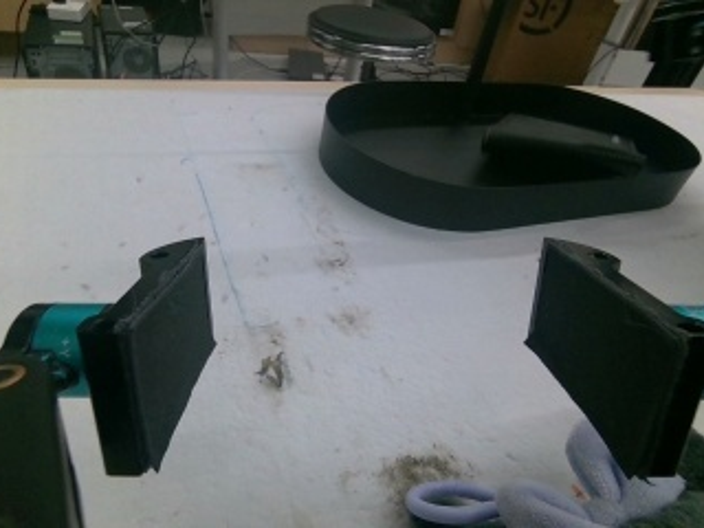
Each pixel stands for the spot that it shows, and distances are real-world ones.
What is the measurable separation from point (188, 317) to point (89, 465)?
0.306ft

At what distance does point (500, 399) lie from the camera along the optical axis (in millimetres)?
194

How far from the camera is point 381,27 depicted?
113.5cm

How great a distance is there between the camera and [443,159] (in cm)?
35.2

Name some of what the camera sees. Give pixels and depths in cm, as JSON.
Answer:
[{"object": "plush ear", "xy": [524, 504], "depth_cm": 13.0}]

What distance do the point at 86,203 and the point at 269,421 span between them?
162 mm

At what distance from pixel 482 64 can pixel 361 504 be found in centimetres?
34.3

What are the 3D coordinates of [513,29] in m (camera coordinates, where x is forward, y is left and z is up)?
(2.362, -0.788, 1.147)

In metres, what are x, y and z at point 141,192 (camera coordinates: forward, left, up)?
(0.261, 0.117, 0.040)

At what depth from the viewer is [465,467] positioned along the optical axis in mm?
169

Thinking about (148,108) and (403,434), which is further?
(148,108)

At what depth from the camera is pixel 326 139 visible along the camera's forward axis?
0.983ft

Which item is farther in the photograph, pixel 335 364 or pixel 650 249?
pixel 650 249

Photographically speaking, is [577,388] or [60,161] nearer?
[577,388]

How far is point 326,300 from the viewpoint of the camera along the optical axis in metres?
0.220

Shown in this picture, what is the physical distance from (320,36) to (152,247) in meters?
1.002

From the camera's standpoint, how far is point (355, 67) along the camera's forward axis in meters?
1.221

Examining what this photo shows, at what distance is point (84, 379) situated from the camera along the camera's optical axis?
71 mm
